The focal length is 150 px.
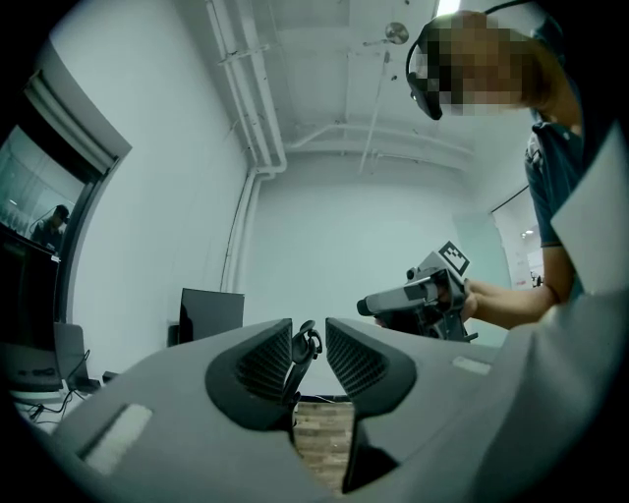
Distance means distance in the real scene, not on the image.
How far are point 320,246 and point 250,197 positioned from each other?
1.077 meters

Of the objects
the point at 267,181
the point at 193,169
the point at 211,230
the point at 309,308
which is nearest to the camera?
the point at 193,169

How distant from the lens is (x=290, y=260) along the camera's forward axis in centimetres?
164.4

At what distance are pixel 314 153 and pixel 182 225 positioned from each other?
2.295m

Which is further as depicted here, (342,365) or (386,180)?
(386,180)

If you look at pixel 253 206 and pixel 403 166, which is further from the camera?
pixel 403 166

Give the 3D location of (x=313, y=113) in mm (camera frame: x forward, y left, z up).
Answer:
(1702, 4, 1976)

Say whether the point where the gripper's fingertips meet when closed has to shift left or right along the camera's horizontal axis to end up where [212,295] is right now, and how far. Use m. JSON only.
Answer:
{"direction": "left", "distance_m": 0.630}

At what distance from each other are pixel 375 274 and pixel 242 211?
65.18 inches

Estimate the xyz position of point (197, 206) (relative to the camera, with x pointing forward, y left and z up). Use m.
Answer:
(0.915, 0.862, 0.318)

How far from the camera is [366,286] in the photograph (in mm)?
1588

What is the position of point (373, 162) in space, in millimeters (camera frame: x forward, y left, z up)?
(2100, -978, 1408)

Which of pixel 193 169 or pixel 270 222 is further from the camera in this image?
pixel 270 222

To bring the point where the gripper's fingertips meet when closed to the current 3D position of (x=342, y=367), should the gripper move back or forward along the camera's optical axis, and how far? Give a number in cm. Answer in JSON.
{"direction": "back", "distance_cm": 2.1}

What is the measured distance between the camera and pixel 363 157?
5.885 ft

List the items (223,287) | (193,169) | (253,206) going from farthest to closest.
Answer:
(253,206), (223,287), (193,169)

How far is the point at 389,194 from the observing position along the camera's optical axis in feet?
6.635

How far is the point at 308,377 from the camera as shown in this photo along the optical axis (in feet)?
4.179

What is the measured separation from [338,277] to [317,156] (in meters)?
2.001

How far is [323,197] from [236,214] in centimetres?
112.7

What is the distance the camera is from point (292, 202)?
190.3 centimetres

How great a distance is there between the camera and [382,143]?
185.7 centimetres

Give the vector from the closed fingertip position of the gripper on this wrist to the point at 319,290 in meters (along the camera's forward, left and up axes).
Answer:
(1.447, -0.062, -0.385)

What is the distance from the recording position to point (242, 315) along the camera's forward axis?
3.607ft

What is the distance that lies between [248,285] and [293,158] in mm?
2070

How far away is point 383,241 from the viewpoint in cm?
176.8

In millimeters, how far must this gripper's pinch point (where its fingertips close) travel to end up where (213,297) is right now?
968
